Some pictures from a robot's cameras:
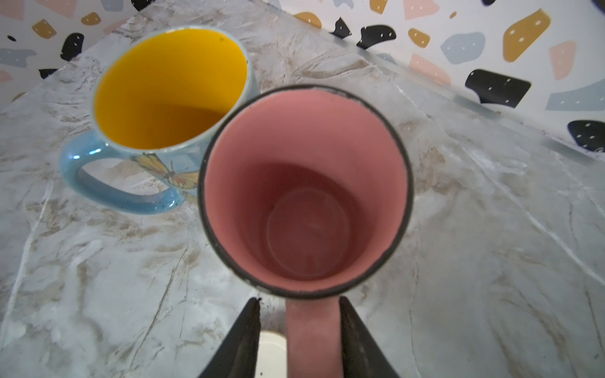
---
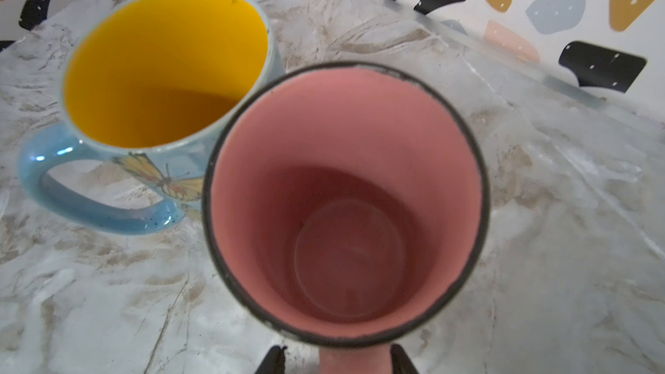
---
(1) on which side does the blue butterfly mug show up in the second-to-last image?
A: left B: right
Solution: A
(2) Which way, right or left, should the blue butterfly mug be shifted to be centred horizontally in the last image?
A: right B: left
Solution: A
